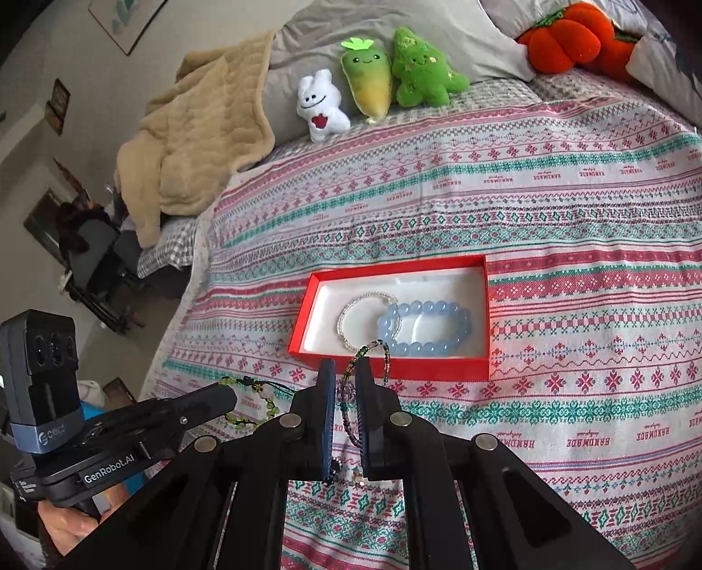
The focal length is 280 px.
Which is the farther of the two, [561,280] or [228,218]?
[228,218]

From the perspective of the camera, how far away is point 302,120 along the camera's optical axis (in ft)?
2.239

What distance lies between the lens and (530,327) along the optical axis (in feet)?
0.689

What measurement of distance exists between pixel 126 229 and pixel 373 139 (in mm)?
1467

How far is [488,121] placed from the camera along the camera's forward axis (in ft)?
1.115

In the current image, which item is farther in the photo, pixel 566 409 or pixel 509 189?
pixel 509 189

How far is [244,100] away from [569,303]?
92.9cm

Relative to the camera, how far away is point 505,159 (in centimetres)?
31.2

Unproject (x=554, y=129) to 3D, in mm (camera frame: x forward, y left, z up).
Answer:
(276, -298, 232)

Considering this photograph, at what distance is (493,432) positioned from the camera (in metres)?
0.176

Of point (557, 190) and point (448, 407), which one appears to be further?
point (557, 190)

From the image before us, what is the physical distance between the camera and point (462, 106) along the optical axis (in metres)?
0.436

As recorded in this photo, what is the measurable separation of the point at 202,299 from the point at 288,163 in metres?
0.340

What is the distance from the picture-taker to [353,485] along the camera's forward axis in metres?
0.201

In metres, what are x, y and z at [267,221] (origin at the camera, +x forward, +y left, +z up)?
(0.531, 0.167, 0.128)

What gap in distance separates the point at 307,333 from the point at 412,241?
160mm

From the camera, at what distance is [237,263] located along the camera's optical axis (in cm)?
50.3
